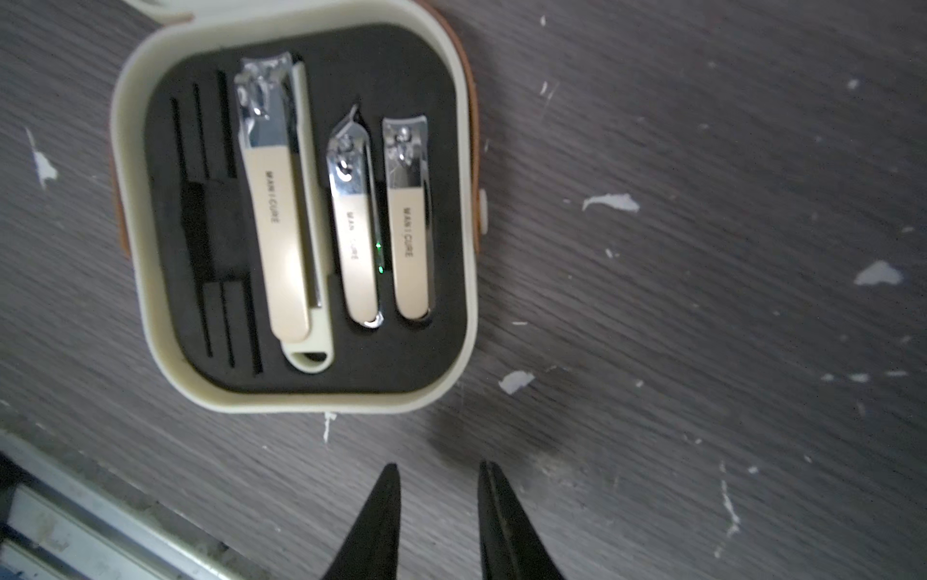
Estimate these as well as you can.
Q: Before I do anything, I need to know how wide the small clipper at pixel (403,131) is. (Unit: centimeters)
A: Maybe 1.2 cm.
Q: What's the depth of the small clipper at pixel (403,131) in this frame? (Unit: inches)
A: The depth is 3.6 in.
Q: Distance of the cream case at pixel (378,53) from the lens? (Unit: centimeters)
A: Somewhere near 9.0 cm.
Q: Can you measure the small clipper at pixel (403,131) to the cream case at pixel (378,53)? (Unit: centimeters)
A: Around 2.1 cm, point to point.
